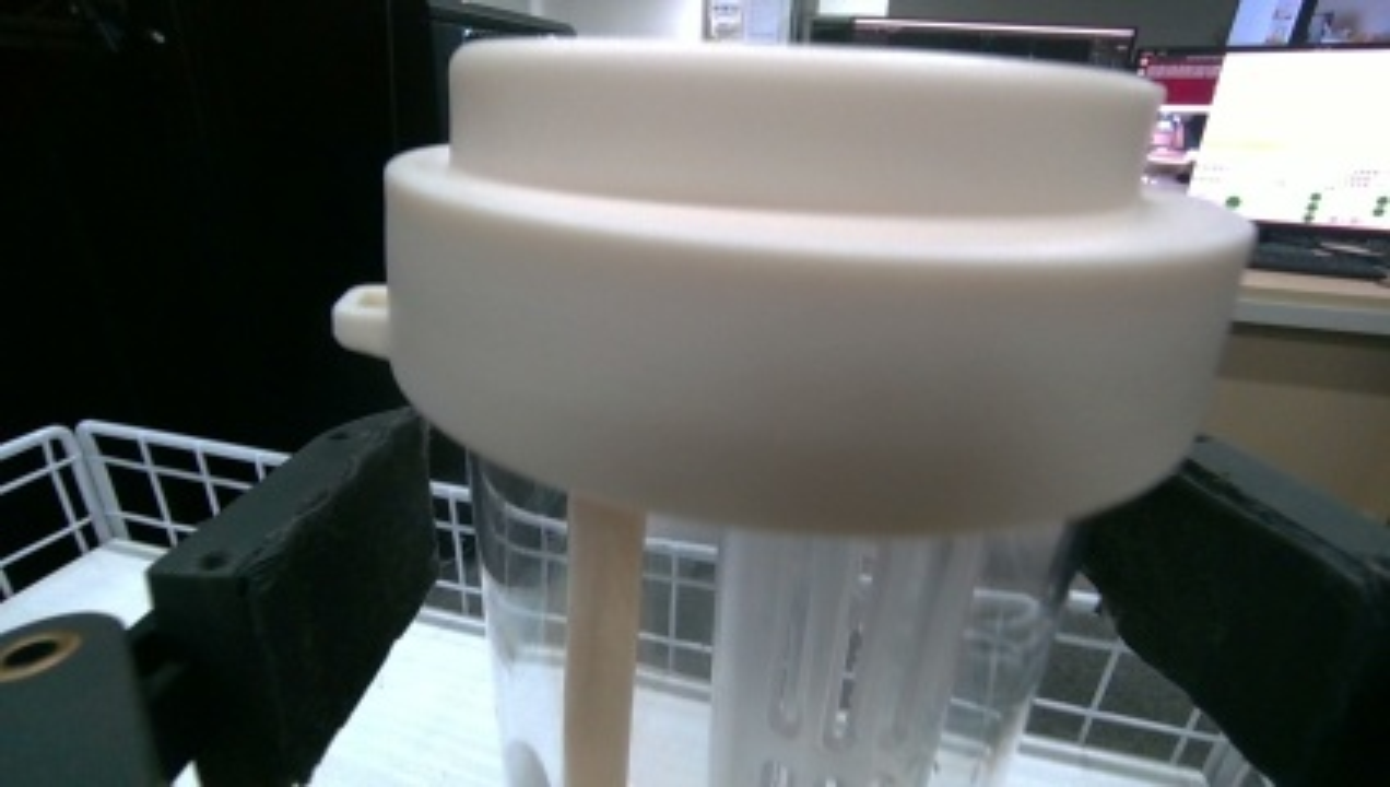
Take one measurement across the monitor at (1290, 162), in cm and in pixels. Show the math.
Physical size ≈ 33.6 cm
Edges: (1290, 54), (1290, 221)
Apparent size = 221 − 54 = 167 px
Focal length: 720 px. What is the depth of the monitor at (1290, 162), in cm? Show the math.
Depth = focal length × physical size ÷ apparent size = 720 × 33.6 ÷ 167 = 144.9 cm
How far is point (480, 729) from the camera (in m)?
0.209
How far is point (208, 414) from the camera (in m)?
1.263
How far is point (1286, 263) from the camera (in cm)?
141.5
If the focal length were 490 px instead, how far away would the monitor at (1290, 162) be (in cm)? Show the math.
Depth = focal length × physical size ÷ apparent size = 490 × 33.6 ÷ 167 = 98.6 cm
